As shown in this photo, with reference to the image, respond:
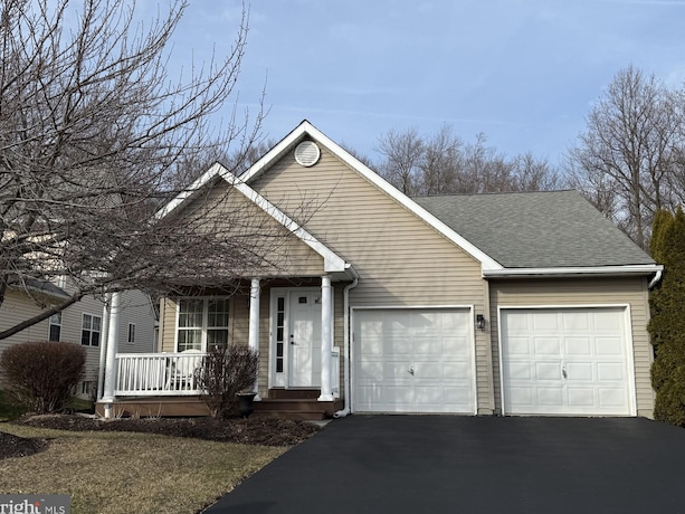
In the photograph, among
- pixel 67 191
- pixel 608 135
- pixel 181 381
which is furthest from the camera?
pixel 608 135

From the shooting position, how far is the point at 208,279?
27.0 ft

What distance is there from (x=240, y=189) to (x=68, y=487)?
617cm

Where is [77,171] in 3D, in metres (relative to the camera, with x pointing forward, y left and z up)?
(5.74, 2.59, 0.84)

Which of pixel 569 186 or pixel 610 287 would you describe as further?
pixel 569 186

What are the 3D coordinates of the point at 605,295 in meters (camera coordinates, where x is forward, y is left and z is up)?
(11.35, -5.07, -0.74)

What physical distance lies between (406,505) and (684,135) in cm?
2431

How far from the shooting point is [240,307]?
12.2m

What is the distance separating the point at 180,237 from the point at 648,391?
9182 mm

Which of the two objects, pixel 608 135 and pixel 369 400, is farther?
pixel 608 135

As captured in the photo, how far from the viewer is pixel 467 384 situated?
11.4 m

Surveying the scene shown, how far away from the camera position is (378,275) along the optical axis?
12.0 meters

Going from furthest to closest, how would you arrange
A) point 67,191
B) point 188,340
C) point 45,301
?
point 45,301 > point 188,340 > point 67,191

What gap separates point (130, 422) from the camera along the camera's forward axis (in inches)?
379

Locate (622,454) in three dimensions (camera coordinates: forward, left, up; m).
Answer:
(7.16, -3.41, -2.40)

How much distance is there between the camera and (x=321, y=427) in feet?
31.1

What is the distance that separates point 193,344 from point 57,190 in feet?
23.7

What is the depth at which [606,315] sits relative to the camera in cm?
1138

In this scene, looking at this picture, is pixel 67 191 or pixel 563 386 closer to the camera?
pixel 67 191

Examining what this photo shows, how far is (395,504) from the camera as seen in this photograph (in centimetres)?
497

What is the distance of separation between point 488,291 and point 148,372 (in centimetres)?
664

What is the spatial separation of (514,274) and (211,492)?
7.70 metres

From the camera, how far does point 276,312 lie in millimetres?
11938
